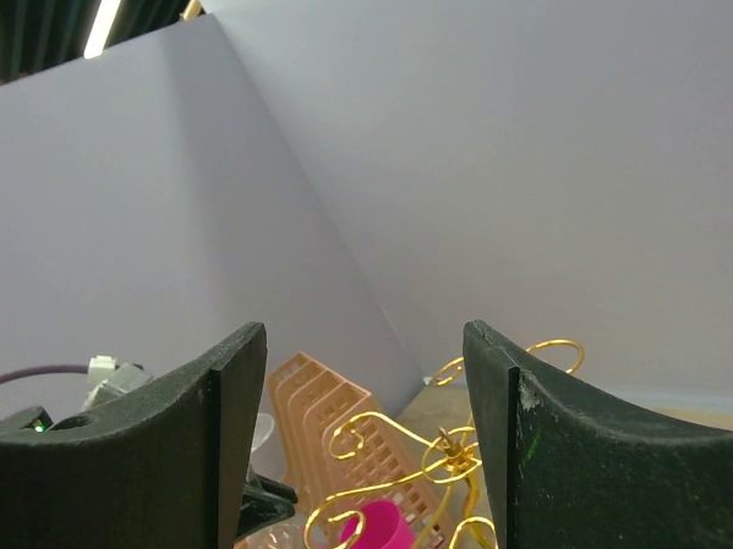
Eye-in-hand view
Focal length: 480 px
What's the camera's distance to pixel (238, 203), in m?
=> 0.952 m
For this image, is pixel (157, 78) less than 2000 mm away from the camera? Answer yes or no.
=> Yes
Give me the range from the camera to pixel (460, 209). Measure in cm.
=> 80.9 cm
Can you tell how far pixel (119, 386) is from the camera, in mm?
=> 344 mm
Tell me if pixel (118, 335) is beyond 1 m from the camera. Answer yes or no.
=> No
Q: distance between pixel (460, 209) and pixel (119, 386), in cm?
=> 60.5 cm
